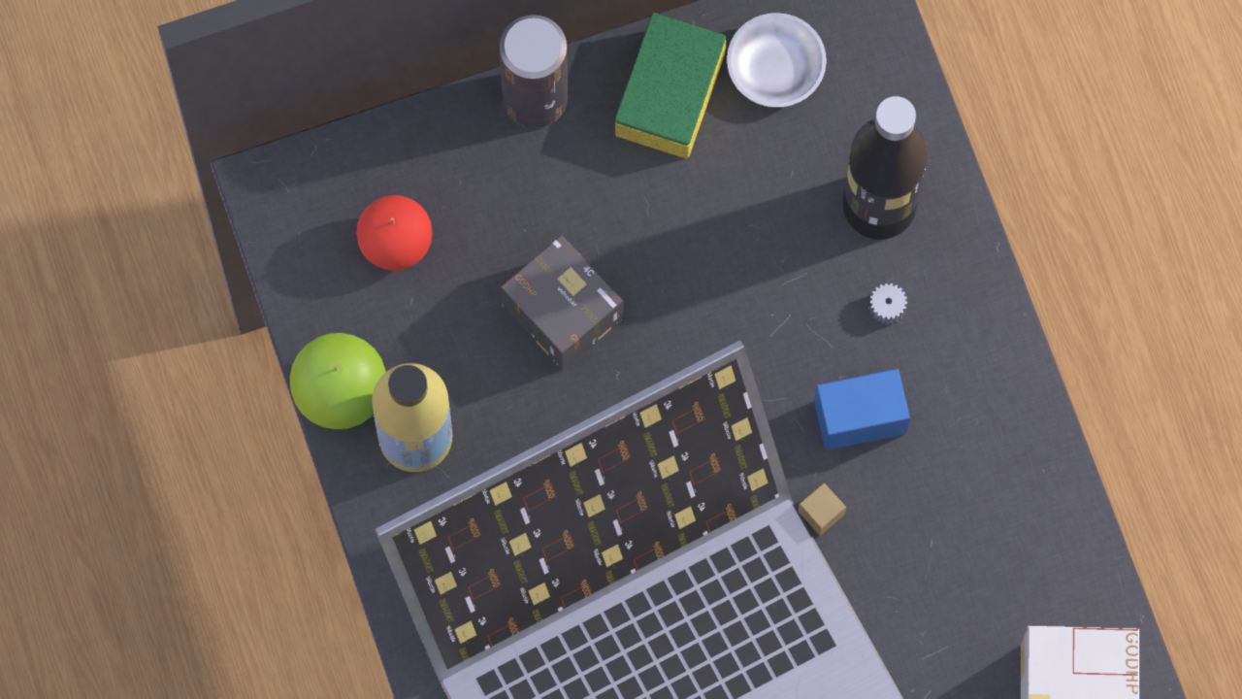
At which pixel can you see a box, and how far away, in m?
(862,409), 3.852 m

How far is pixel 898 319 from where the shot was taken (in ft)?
12.844

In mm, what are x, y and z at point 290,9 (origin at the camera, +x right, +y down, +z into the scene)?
(-256, -264, 3775)

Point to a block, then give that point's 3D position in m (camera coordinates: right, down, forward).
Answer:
(822,509), at (0.159, 0.126, 3.855)

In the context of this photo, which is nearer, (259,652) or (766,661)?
(766,661)

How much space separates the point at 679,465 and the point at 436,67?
0.448 meters

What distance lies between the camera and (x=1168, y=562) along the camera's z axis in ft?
14.760

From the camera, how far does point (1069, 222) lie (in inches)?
180.54

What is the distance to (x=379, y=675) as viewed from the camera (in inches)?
175.89

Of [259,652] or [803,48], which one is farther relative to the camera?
[259,652]

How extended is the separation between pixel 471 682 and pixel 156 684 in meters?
0.706

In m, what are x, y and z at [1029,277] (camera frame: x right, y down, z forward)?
(0.384, -0.068, 4.571)

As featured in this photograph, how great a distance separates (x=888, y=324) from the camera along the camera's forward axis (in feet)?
12.869

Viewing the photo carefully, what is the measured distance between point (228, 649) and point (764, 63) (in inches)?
33.72

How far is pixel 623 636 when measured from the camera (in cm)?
384.0

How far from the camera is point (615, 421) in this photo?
3719 mm

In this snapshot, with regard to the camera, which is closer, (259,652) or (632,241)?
(632,241)

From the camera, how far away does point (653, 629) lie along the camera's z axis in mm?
3842

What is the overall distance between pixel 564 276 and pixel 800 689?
1.240 ft
